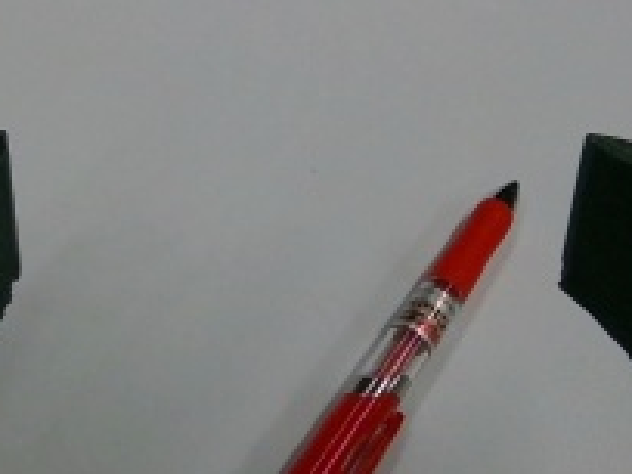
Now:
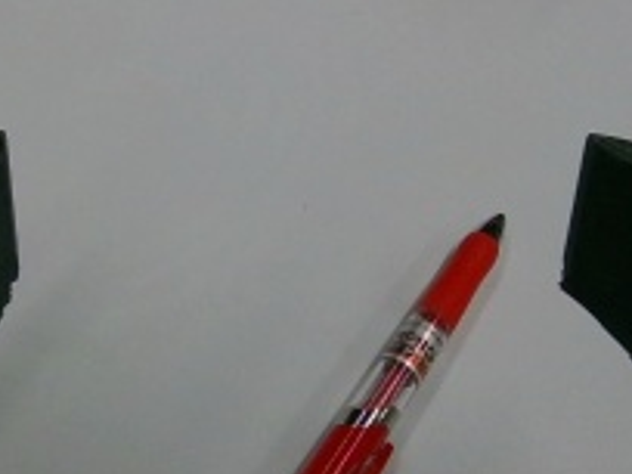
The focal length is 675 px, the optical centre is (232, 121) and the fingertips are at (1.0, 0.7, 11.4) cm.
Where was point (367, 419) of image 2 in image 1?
[377, 388]
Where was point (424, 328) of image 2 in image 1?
[436, 296]
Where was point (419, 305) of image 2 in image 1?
[431, 272]
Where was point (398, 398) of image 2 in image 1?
[409, 366]
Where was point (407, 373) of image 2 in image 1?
[419, 341]
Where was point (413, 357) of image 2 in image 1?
[425, 326]
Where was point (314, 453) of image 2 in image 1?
[322, 423]
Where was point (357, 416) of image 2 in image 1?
[367, 385]
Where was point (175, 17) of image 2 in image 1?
out of view
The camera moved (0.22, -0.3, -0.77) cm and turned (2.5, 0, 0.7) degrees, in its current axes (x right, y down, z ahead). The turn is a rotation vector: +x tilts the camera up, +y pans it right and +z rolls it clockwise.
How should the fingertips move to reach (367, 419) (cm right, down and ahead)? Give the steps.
Match in image 1: (377, 388)
Lens distortion: small
Without the rotation = (377, 388) rotated by (-2.5, 0, -0.7) degrees = (383, 421)
Shift in x = 383 - 367 = 16 px
Pixels from centre = 383 - 232 = 151 px
Depth = (focal length * move right - pixels from centre * move ahead) / shift = (675 * 0.22 - 151 * (-0.77)) / 16 = (148.5 - (-116.27)) / 16 = 264.77 / 16 = 16.5 cm
Right of the camera = (x - centre x) * depth / focal length = (367 - 232) * 16.5 / 675 = 3.3 cm
Down from the camera = (y - centre y) * depth / focal length = (419 - 121) * 16.5 / 675 = 7.3 cm
Offset = (right, down, depth) - fingertips = (3.3, 7.3, 16.5) - (1.0, 0.7, 11.4) = (2.3, 6.6, 5.1) cm
Between the fingers? no
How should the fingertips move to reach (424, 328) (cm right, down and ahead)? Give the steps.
Match in image 1: (436, 296)
Lens distortion: small
Without the rotation = (436, 296) rotated by (-2.5, 0, -0.7) degrees = (441, 325)
Shift in x = 441 - 424 = 17 px
Pixels from centre = 441 - 232 = 209 px
Depth = (focal length * move right - pixels from centre * move ahead) / shift = (675 * 0.22 - 209 * (-0.77)) / 17 = (148.5 - (-160.93)) / 17 = 309.43 / 17 = 18.2 cm
Right of the camera = (x - centre x) * depth / focal length = (424 - 232) * 18.2 / 675 = 5.2 cm
Down from the camera = (y - centre y) * depth / focal length = (328 - 121) * 18.2 / 675 = 5.6 cm
Offset = (right, down, depth) - fingertips = (5.2, 5.6, 18.2) - (1.0, 0.7, 11.4) = (4.2, 4.9, 6.8) cm
Between the fingers? no
